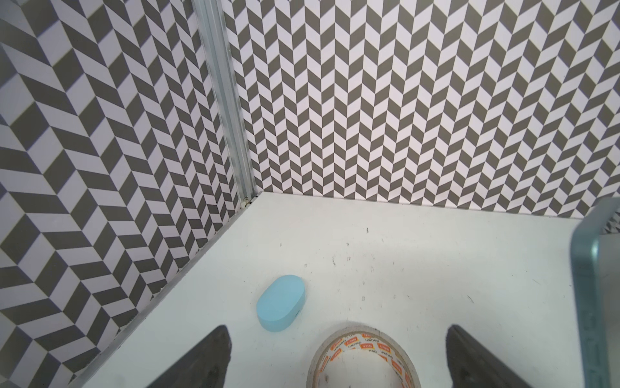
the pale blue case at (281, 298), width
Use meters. 0.044 m
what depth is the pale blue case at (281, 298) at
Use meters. 0.241 m
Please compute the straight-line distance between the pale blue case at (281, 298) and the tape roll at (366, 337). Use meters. 0.097 m
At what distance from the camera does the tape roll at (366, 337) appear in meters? 0.213 m
